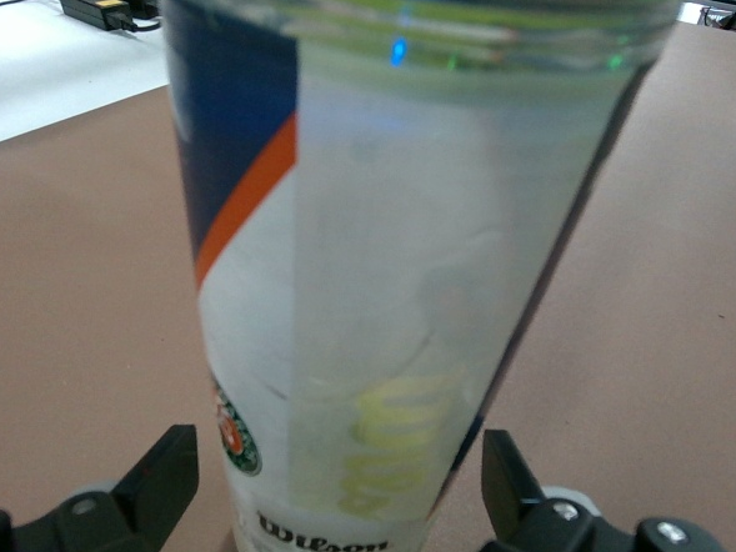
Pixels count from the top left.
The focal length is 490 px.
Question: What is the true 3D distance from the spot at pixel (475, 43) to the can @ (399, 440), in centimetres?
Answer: Approx. 8.0 centimetres.

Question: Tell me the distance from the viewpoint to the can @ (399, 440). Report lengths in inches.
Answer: Approx. 4.2 inches.

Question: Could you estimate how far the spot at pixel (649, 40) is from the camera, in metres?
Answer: Approx. 0.089 metres.

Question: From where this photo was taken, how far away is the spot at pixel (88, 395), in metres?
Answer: Approx. 0.242 metres.

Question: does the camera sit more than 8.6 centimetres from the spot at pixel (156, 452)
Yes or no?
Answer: Yes.

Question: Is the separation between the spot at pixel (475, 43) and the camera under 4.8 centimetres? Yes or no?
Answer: No.

